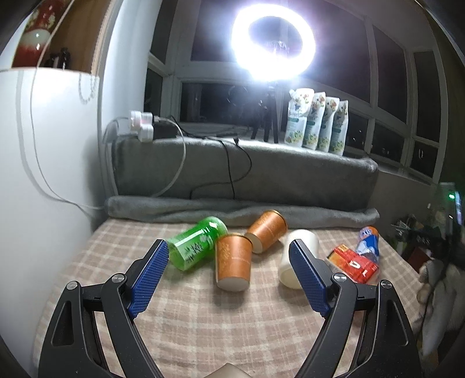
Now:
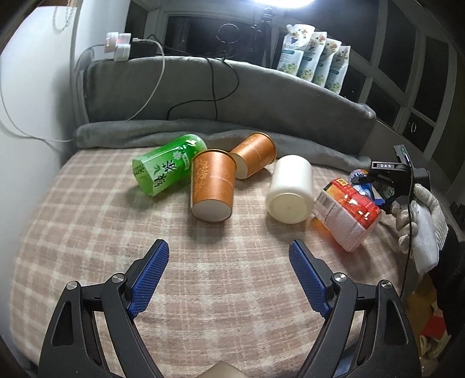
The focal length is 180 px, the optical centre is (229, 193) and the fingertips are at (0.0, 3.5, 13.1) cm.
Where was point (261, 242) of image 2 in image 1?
[274, 306]
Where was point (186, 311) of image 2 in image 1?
[212, 358]
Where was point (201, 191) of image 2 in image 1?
[224, 270]
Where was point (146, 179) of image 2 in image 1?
[176, 256]
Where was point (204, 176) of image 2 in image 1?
[226, 258]
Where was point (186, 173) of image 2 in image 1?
[210, 252]
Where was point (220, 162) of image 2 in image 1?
[238, 245]
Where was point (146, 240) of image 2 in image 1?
[180, 306]
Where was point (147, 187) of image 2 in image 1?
[177, 263]
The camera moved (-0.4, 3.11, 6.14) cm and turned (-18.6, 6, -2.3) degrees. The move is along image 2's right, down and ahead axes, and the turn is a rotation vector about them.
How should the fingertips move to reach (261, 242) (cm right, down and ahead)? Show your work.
Same point in image 1: (274, 306)
Lens distortion: too large to triangulate
Depth ≈ 23.2 cm
Right of the camera ≈ 4.3 cm
Down from the camera ≈ 6.6 cm
Offset = (right, down, depth) - fingertips = (4.3, 6.6, 23.2) - (0.0, 3.5, 13.1) = (4.3, 3.1, 10.1) cm
If I closed now, would that point be between the fingertips? no
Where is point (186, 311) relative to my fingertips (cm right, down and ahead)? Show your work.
Same point in image 1: (212, 358)
Lens distortion: too large to triangulate
Depth ≈ 14.7 cm
Right of the camera ≈ -4.3 cm
Down from the camera ≈ 11.7 cm
Offset = (right, down, depth) - fingertips = (-4.3, 11.7, 14.7) - (0.0, 3.5, 13.1) = (-4.3, 8.2, 1.6) cm
If I closed now, would that point be between the fingertips? no
